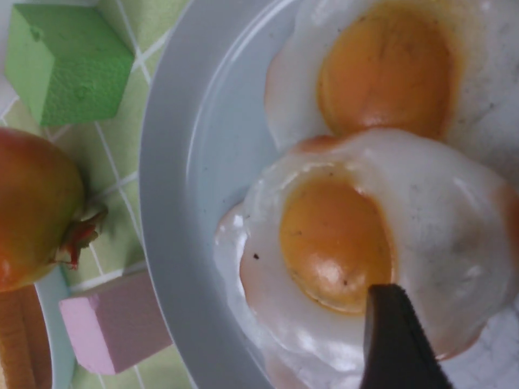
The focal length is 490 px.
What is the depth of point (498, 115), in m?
0.12
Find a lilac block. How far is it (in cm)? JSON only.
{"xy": [111, 314], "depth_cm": 21.5}
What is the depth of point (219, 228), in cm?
19.1
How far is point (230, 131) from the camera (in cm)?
17.8
